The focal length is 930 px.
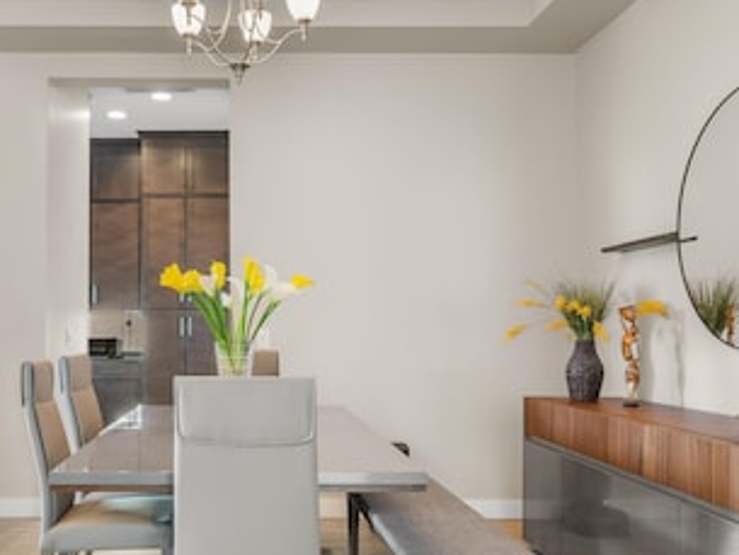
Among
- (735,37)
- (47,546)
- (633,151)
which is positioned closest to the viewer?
(47,546)

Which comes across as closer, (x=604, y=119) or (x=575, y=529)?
(x=575, y=529)

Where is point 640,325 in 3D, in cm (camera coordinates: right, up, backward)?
(127, -23, -445)

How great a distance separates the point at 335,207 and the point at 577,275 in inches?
55.9

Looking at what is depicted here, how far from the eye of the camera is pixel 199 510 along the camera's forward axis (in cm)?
214

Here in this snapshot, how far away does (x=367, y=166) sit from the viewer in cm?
531

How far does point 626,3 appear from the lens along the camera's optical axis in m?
4.66

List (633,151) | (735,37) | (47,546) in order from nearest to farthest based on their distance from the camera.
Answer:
(47,546) → (735,37) → (633,151)

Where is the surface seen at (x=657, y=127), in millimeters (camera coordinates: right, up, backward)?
(1294, 671, -4322)

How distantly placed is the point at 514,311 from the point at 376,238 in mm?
890

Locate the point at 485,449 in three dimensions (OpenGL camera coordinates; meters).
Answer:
(0.66, -0.99, -5.29)

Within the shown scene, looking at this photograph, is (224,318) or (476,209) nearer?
(224,318)

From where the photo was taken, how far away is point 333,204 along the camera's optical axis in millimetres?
5282

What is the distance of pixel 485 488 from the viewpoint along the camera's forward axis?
208 inches

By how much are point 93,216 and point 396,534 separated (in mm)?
5490

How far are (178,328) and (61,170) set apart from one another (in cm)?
231

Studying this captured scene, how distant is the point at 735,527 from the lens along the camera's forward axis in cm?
259

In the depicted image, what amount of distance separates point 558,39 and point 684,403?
2222 mm

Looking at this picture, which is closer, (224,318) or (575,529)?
(224,318)

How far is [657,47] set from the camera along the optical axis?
4348 millimetres

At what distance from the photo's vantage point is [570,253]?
212 inches

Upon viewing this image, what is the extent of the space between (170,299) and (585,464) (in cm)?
457

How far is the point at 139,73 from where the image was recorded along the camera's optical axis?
5207mm
